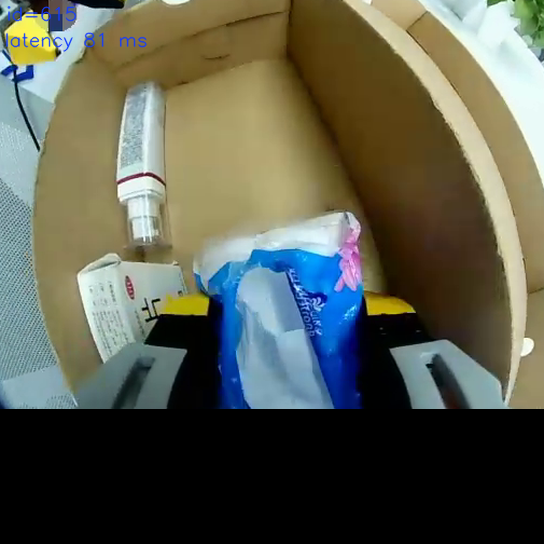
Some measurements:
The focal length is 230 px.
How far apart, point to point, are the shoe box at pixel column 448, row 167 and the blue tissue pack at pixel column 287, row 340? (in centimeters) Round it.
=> approximately 8 cm
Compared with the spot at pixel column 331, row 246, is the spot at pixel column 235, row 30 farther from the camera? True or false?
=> true
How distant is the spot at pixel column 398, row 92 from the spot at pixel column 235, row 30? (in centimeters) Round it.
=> approximately 13 cm
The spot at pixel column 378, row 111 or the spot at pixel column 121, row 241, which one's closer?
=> the spot at pixel column 378, row 111
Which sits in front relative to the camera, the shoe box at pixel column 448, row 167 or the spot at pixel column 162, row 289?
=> the shoe box at pixel column 448, row 167
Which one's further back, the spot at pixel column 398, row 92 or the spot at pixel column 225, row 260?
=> the spot at pixel column 225, row 260
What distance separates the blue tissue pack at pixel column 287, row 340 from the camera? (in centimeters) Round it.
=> approximately 7 cm
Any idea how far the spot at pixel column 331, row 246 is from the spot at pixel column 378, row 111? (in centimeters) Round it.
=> approximately 6 cm
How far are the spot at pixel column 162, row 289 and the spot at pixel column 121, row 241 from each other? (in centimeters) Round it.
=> approximately 5 cm
